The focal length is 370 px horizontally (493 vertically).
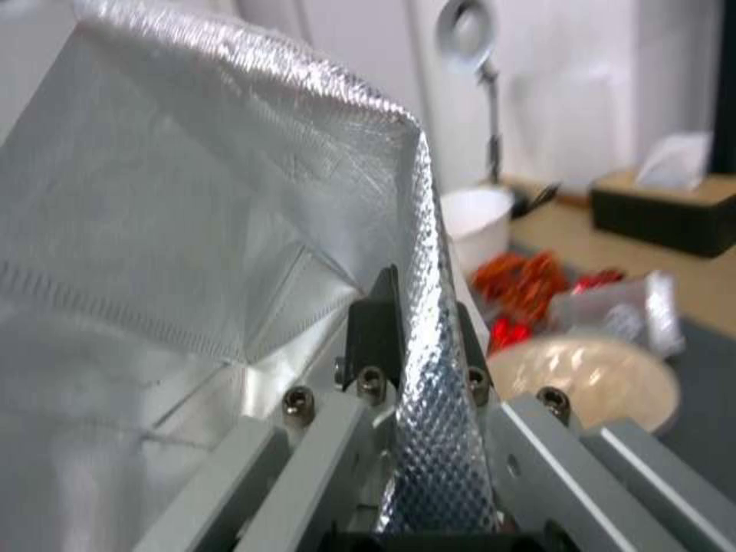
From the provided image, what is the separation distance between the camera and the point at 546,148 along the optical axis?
0.965m

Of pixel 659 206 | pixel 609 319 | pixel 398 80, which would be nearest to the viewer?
pixel 609 319

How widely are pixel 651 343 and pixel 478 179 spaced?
2.983 ft

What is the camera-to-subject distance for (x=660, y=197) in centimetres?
63.8

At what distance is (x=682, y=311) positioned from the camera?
21.80 inches

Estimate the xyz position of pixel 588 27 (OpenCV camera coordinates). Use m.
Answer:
(0.456, -0.392, 0.755)

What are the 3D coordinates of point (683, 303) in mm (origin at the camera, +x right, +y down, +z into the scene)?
(490, 26, 569)

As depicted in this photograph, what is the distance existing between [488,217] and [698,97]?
18.04 inches

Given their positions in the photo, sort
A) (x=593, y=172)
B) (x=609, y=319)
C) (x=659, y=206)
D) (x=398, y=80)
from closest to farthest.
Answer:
(x=609, y=319) < (x=659, y=206) < (x=593, y=172) < (x=398, y=80)

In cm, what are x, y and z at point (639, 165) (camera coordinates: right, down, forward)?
(57.2, -18.2, 77.3)

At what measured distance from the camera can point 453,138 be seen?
4.501ft

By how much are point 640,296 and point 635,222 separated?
11.23 inches

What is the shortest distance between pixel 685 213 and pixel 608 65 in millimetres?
279

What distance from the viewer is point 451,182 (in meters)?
1.480

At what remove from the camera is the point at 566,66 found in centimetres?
82.8

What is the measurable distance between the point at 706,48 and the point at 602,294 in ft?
1.863

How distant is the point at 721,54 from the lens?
68.8cm

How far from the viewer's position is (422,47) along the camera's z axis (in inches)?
54.30

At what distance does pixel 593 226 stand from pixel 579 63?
26.7 cm

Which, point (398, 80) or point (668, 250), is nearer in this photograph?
point (668, 250)

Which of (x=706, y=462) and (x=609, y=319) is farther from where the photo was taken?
(x=609, y=319)

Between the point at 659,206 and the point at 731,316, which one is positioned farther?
the point at 659,206

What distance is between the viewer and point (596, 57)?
2.479ft
